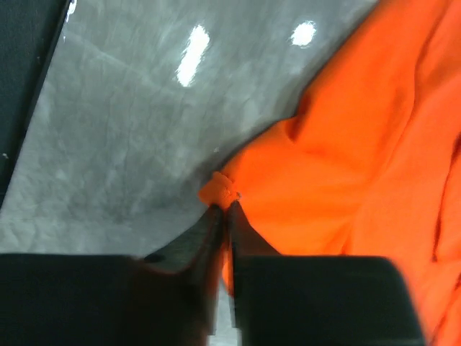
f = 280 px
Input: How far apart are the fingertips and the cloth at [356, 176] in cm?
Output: 9.5 centimetres
